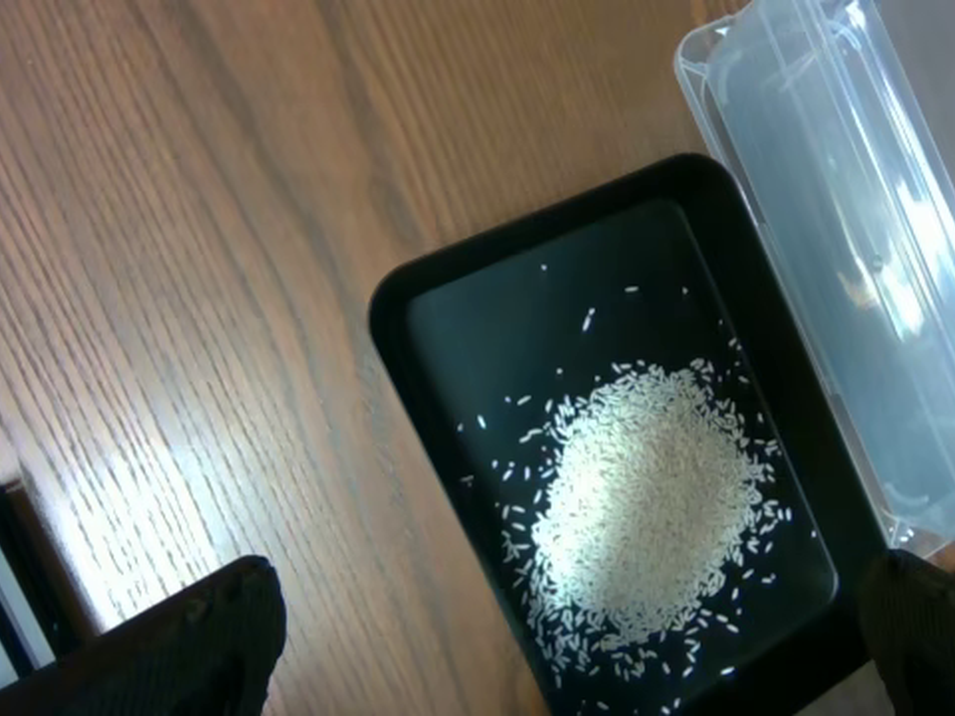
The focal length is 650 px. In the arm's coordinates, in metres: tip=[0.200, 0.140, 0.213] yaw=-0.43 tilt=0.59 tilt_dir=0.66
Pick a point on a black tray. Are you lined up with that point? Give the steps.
Black tray: at (476, 315)
Going straight down, the gripper lands at: (431, 457)
Offset right in the image ~ 0.021 m
Offset up in the image ~ 0.068 m
Image right, in the arm's axes = (cos(yaw), sin(yaw)) = (cos(-0.43), sin(-0.43)) = (0.909, -0.417)
Image up, in the arm's axes = (-sin(yaw), cos(yaw)) = (0.417, 0.909)
Move = offset right * image right + offset up * image up = 0.021 * (0.909, -0.417) + 0.068 * (0.417, 0.909) = (0.047, 0.053) m
New position = tip + move = (0.200, 0.140) + (0.047, 0.053) = (0.247, 0.193) m
Length of the move = sqrt(0.047**2 + 0.053**2) = 0.071 m
Lined up (within 0.02 m)? 0.071 >= 0.02, so no
